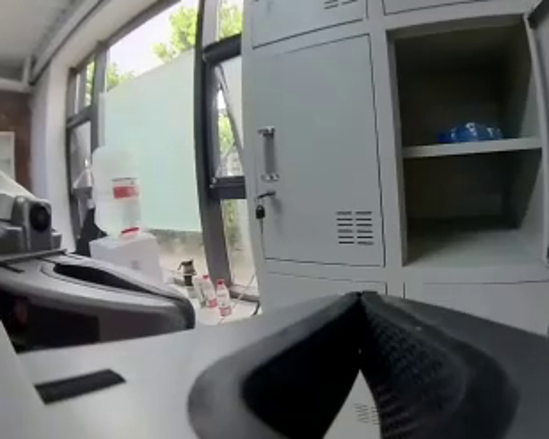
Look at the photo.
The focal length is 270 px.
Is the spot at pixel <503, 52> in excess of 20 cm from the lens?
Yes
